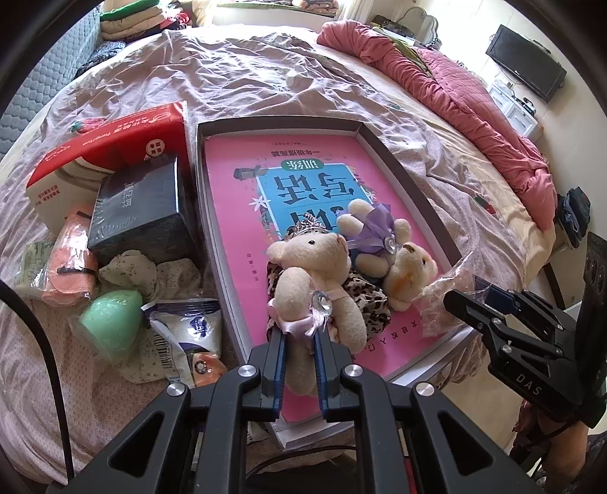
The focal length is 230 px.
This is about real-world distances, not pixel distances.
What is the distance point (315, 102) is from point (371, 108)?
0.15 m

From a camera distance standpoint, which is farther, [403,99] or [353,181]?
[403,99]

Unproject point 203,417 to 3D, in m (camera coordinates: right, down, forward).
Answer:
(-0.034, 0.053, 0.063)

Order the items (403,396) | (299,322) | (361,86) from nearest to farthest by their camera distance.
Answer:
(403,396) < (299,322) < (361,86)

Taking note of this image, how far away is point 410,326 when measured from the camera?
188mm

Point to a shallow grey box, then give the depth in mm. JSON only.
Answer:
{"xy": [281, 124], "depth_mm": 251}

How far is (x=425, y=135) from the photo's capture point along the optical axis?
1.238ft

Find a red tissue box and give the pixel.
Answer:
(114,144)

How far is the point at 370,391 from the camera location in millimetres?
68

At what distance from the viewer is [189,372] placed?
0.12m

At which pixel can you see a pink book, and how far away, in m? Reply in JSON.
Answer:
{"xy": [235, 213], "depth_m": 0.199}

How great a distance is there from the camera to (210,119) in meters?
0.27

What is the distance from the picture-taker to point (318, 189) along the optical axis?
0.23 metres

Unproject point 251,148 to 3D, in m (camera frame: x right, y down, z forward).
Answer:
(-0.057, -0.133, 0.238)

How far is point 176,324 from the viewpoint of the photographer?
13.5 cm

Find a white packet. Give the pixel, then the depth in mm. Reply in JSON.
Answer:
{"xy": [190, 327], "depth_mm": 139}

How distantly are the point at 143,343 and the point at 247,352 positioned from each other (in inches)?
3.11

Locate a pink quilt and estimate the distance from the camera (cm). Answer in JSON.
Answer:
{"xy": [474, 114], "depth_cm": 47.3}

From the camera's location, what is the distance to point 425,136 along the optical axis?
0.37 meters

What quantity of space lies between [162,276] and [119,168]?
103 millimetres

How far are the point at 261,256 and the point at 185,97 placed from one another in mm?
352

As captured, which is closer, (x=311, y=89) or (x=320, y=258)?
(x=320, y=258)

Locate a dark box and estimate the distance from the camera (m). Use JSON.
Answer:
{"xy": [140, 213], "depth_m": 0.121}
